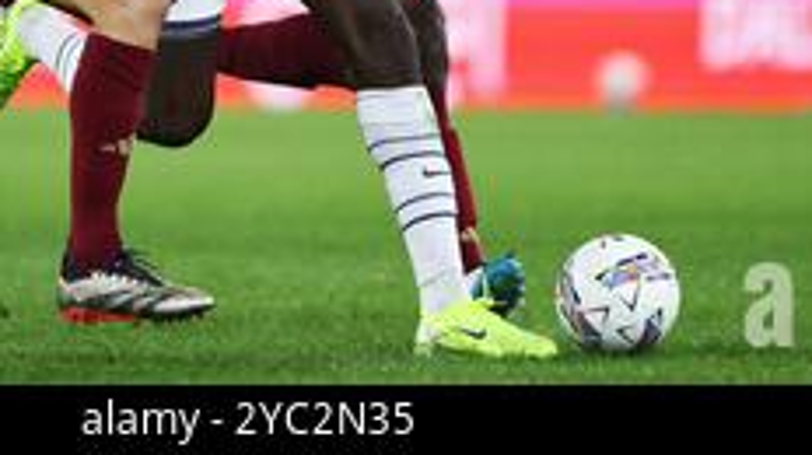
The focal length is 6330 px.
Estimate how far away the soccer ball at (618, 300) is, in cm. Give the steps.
Opposite edges: (555, 292), (682, 292)
Real span ≈ 30.9 cm
Span in the image = 682 - 555 = 127 px
Distance = focal length * real span / span in the image = 6330 * 30.9 / 127 = 1540.1 cm
